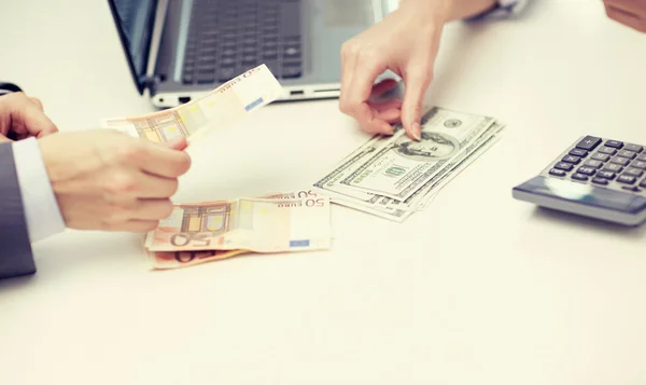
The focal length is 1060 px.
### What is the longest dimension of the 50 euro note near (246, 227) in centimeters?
13.8cm

